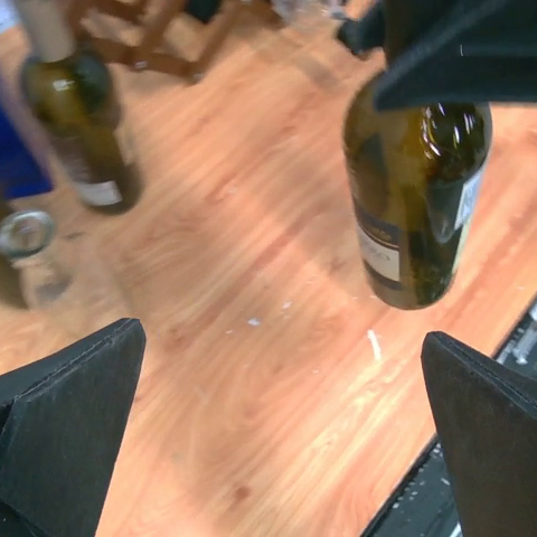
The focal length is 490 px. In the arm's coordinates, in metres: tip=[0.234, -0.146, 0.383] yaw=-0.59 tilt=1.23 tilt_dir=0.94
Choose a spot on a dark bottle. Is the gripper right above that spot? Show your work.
Dark bottle: at (417, 148)
Going straight down, the gripper lands at: (243, 414)
Offset right in the image ≈ 0.066 m
Offset up in the image ≈ 0.099 m
Image right, in the arm's axes = (cos(yaw), sin(yaw)) = (cos(-0.59), sin(-0.59)) = (0.831, -0.556)
Image up, in the arm's axes = (-sin(yaw), cos(yaw)) = (0.556, 0.831)
Move = offset right × image right + offset up × image up = 0.066 × (0.831, -0.556) + 0.099 × (0.556, 0.831) = (0.110, 0.046) m
Target = tip + move = (0.234, -0.146) + (0.110, 0.046) = (0.344, -0.100) m
Length of the move = √(0.110² + 0.046²) = 0.119 m
Lined up (within 0.02 m)? 0.119 ≥ 0.02, so no
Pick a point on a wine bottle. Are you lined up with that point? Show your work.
Wine bottle: at (67, 88)
Going straight down, the gripper lands at: (243, 414)
Offset right in the image ≈ -0.148 m
Offset up in the image ≈ 0.216 m
Image right, in the arm's axes = (cos(yaw), sin(yaw)) = (cos(-0.59), sin(-0.59)) = (0.831, -0.556)
Image up, in the arm's axes = (-sin(yaw), cos(yaw)) = (0.556, 0.831)
Move = offset right × image right + offset up × image up = -0.148 × (0.831, -0.556) + 0.216 × (0.556, 0.831) = (-0.003, 0.262) m
Target = tip + move = (0.234, -0.146) + (-0.003, 0.262) = (0.231, 0.116) m
Length of the move = √((-0.003)² + 0.262²) = 0.262 m
Lined up (within 0.02 m)? 0.262 ≥ 0.02, so no
